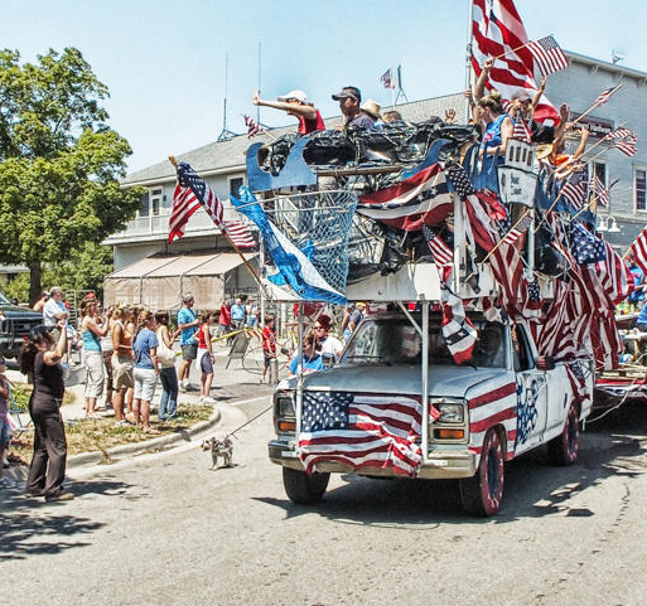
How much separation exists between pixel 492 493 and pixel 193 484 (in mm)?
3527

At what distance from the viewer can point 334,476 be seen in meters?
10.2

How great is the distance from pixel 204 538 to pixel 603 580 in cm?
327

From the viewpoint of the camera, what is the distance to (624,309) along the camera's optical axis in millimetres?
16984

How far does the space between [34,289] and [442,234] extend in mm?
29415

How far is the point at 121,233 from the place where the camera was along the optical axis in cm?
4451

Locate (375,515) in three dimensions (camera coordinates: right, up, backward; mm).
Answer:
(485, -1993, -8240)

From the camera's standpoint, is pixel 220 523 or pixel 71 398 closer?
pixel 220 523

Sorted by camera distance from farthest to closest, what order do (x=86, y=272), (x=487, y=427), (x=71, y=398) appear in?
1. (x=86, y=272)
2. (x=71, y=398)
3. (x=487, y=427)

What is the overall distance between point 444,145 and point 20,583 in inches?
193

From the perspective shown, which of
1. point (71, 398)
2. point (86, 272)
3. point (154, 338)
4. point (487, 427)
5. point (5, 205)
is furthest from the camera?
point (86, 272)

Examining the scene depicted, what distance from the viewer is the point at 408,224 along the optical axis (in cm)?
793

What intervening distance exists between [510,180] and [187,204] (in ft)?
10.9

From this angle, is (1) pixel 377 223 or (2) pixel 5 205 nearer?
(1) pixel 377 223

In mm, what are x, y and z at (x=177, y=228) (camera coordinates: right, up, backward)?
(-1482, 756, -9002)

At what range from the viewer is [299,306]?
8694 millimetres

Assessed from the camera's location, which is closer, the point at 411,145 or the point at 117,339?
the point at 411,145

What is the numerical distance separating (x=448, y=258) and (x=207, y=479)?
4.16 m

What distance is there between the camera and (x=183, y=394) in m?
17.7

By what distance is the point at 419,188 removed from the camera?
25.6 ft

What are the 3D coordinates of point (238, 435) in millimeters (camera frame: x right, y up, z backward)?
(-1280, -2011, -13457)

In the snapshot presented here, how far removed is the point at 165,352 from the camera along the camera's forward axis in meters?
13.7

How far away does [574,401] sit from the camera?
35.6 feet
